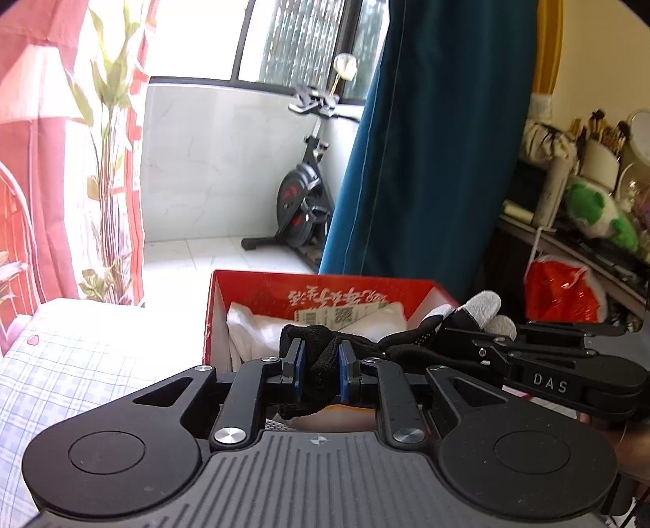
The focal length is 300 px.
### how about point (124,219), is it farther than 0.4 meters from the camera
Yes

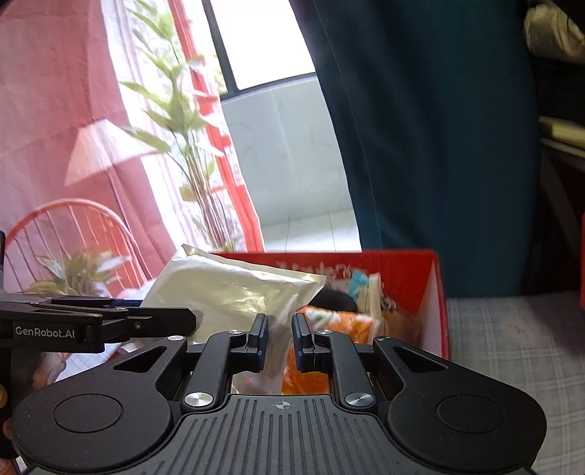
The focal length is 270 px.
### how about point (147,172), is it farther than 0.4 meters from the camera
Yes

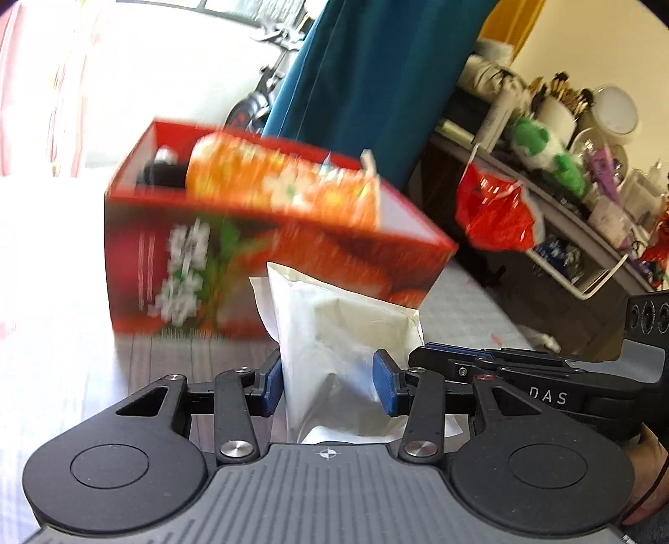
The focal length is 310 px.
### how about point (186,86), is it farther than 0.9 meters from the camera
Yes

